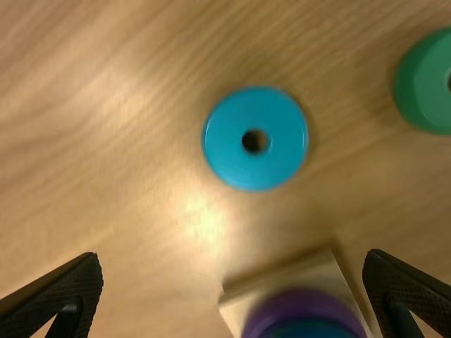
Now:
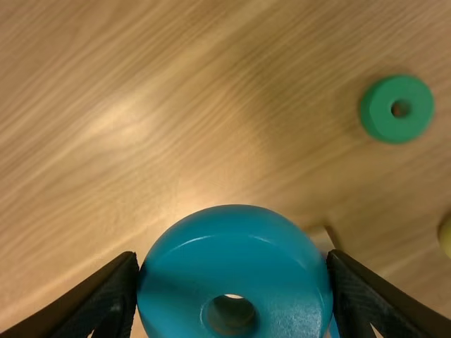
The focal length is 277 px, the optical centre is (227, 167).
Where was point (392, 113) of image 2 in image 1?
[449, 86]
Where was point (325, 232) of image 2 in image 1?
[333, 260]
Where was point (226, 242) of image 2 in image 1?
moved
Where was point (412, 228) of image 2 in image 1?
out of view
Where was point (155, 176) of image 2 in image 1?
[96, 178]
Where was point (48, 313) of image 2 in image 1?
on the gripper
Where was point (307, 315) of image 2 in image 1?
moved
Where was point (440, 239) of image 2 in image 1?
out of view
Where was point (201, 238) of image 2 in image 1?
moved
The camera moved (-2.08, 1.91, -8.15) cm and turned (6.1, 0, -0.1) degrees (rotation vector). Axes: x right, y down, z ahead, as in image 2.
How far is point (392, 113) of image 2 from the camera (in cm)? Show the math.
Match in image 1: (449, 86)
Lens distortion: small
Without the rotation = (449, 86) rotated by (-6.1, 0, 0.1) degrees = (444, 118)
Parallax in x = 444 - 392 = 52 px
Pixels from centre = 444 - 227 = 217 px
Depth = (focal length * move right - pixels from centre * move ahead) / parallax = (277 * (-2.08) - 217 * (-8.15)) / 52 = (-576.16 - (-1768.55)) / 52 = 1192.39 / 52 = 22.9 cm
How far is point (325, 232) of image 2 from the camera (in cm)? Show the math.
Match in image 1: (333, 260)
Lens distortion: small
Without the rotation = (333, 260) rotated by (-6.1, 0, 0.1) degrees = (337, 294)
Parallax in y = 294 - 232 = 62 px
Pixels from centre = 294 - 167 = 127 px
Depth = (focal length * move down - pixels from centre * move ahead) / parallax = (277 * 1.91 - 127 * (-8.15)) / 62 = (529.07 - (-1035.05)) / 62 = 1564.12 / 62 = 25.2 cm
